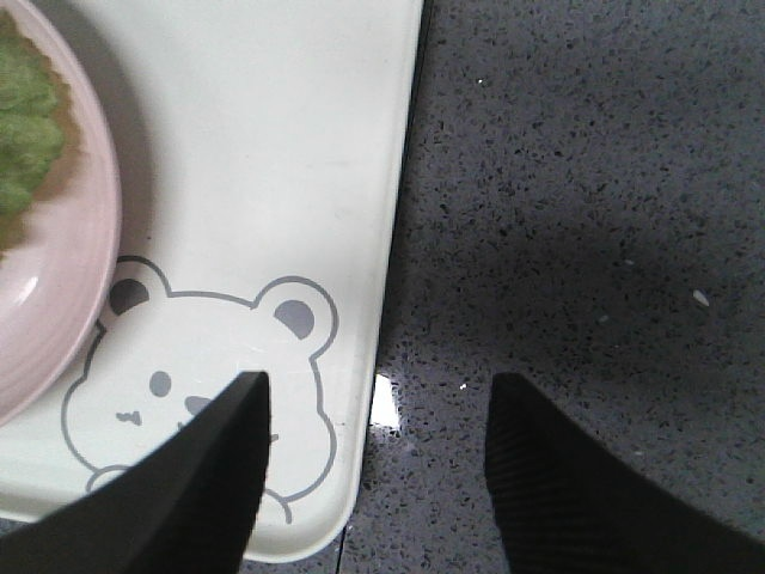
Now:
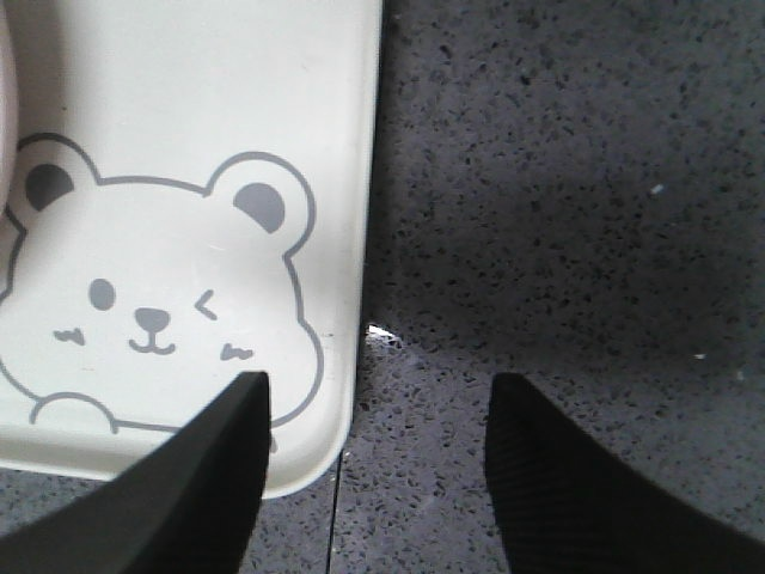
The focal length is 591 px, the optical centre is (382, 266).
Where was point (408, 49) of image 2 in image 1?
[416, 206]
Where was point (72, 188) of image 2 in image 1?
[147, 298]
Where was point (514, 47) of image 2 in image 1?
[495, 208]
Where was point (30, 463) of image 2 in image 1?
hidden
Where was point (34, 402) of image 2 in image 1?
[91, 473]
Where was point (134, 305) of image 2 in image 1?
[185, 394]
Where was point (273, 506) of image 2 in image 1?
[284, 571]
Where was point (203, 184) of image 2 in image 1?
[252, 300]
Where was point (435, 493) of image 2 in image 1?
[422, 564]
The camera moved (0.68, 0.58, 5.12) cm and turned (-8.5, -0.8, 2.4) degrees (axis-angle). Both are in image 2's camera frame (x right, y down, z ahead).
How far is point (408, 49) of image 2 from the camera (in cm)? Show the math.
In image 1: (416, 206)
Lens distortion: small
With the camera's turn undone = (416, 206) rotated by (8.5, 0.8, -2.4) degrees = (421, 114)
Disparity in y = 114 - 49 = 65 px
Pixels from centre = 114 - 266 = -152 px
Depth = (focal length · move down - pixels from centre · move ahead) / disparity = (591 · 0.58 - (-152) · 5.12) / 65 = (342.78 - (-778.24)) / 65 = 1121.02 / 65 = 17.2 cm
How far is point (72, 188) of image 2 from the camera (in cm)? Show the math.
In image 1: (147, 298)
Lens distortion: small
With the camera's turn undone = (147, 298) rotated by (8.5, 0.8, -2.4) degrees = (156, 220)
Disparity in x = 156 - 72 = 84 px
Pixels from centre = 156 - 382 = -226 px
Depth = (focal length · move right - pixels from centre · move ahead) / disparity = (591 · 0.68 - (-226) · 5.12) / 84 = (401.88 - (-1157.12)) / 84 = 1559 / 84 = 18.6 cm
